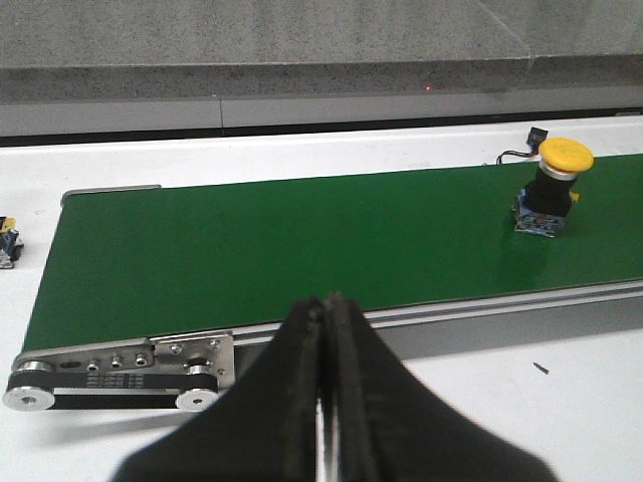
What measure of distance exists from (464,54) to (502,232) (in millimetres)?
276

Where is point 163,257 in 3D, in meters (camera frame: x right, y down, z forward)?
(-0.117, 0.028, 0.363)

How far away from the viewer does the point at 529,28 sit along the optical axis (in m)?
0.65

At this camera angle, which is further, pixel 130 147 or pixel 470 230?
pixel 130 147

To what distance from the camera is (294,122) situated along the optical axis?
61.2 cm

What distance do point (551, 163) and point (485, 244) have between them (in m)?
0.08

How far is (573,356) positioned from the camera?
39.9cm

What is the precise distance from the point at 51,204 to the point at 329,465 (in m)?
0.49

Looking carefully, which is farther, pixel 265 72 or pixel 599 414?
pixel 265 72

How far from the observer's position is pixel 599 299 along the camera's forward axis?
1.244 feet

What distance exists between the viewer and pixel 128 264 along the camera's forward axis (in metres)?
0.36

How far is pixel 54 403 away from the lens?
0.996 feet

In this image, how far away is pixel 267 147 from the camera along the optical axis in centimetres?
58.9

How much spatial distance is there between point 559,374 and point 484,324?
6.5 centimetres

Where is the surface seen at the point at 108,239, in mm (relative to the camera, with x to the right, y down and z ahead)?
(-161, 16, 372)

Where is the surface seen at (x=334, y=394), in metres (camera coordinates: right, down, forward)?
(0.002, 0.029, 0.082)

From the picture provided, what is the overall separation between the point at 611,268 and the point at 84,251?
39.2 cm

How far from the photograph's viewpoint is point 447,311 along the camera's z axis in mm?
354

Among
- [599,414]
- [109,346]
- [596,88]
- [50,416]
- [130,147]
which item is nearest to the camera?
[109,346]

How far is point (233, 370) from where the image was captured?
1.144 feet

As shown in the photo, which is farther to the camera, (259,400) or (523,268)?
(523,268)

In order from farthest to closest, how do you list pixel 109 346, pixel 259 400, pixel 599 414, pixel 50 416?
pixel 599 414 > pixel 50 416 > pixel 109 346 > pixel 259 400

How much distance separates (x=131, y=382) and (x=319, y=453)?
22.5 cm
